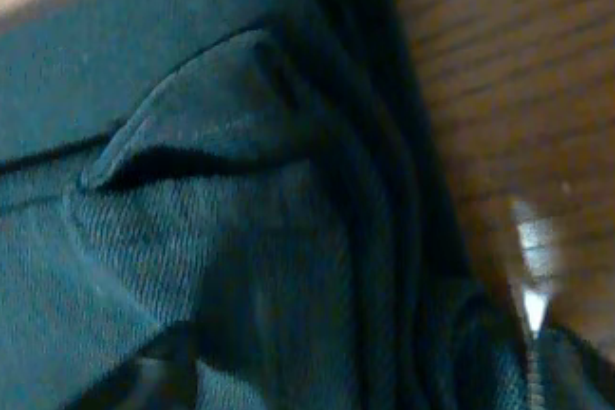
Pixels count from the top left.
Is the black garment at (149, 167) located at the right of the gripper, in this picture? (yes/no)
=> No.
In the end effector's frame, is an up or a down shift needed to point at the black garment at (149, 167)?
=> Up.
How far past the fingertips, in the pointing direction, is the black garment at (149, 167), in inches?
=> 0.7 inches.
